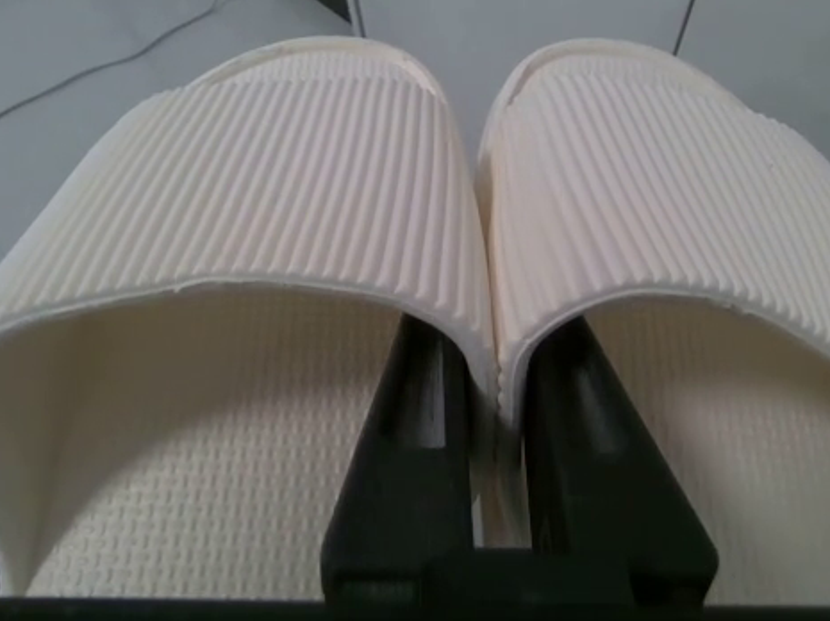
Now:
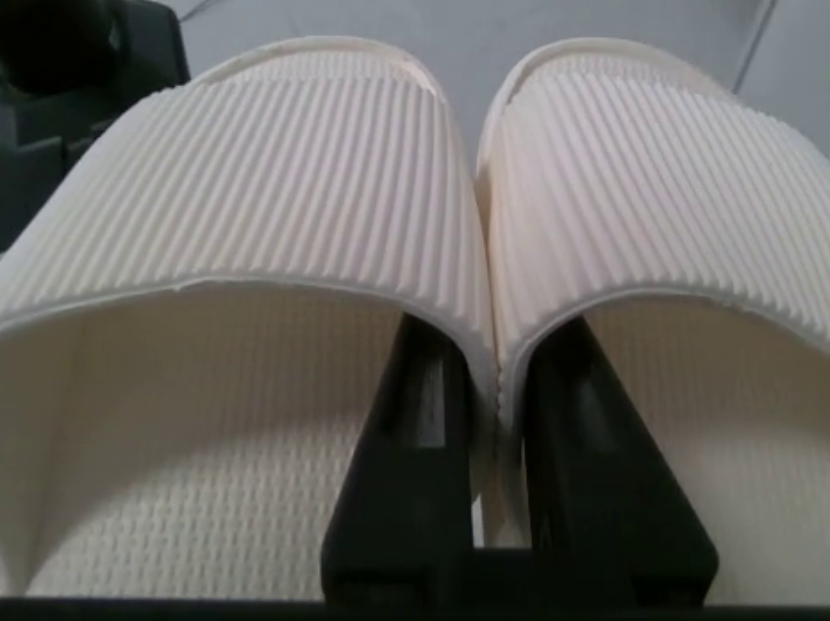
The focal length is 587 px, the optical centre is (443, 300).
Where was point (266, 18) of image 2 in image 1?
out of view
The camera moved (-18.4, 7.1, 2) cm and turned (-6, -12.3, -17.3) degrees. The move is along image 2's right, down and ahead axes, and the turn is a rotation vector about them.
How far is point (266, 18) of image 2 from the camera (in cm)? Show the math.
In image 1: out of view, so can't triangulate
Depth by eye ≈ 106.8 cm
